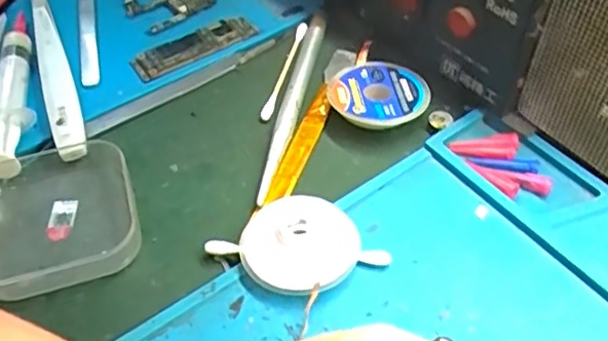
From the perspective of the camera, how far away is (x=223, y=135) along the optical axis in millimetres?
293

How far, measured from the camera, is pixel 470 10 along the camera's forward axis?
25.6cm

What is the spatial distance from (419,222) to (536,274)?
4.7cm

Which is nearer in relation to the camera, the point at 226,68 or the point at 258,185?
the point at 258,185

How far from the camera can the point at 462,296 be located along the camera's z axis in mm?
234

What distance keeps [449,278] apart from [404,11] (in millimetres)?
131

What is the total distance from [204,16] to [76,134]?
98mm

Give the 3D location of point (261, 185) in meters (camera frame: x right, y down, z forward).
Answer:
(-0.018, 0.006, 0.269)

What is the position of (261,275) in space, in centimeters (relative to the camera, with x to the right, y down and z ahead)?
(-1.6, 3.9, 24.0)

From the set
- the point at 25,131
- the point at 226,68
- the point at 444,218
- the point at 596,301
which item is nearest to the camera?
the point at 596,301

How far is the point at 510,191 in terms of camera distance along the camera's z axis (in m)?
0.260

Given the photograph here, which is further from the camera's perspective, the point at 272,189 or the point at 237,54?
the point at 237,54

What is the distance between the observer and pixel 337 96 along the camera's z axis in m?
0.290

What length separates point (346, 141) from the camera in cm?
28.7

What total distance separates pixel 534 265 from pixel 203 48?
18.5 cm

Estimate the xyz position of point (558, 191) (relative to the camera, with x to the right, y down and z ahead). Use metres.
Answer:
(0.103, 0.009, 0.261)

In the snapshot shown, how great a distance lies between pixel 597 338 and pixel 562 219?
0.050 m

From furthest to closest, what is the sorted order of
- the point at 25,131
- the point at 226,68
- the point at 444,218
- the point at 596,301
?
1. the point at 226,68
2. the point at 25,131
3. the point at 444,218
4. the point at 596,301

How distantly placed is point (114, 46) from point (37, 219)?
0.096 metres

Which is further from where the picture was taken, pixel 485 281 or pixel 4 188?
pixel 4 188

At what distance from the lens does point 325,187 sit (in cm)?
27.1

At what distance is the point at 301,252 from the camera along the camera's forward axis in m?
0.237

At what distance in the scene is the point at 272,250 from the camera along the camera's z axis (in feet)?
0.785
